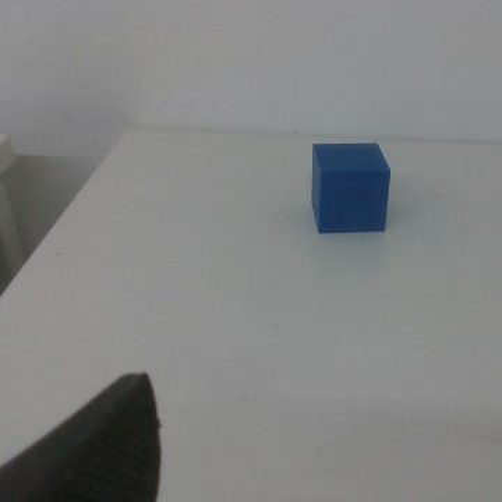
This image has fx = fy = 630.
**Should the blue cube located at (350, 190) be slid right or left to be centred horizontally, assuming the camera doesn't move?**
left

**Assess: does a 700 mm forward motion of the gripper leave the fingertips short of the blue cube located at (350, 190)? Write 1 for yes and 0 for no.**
0

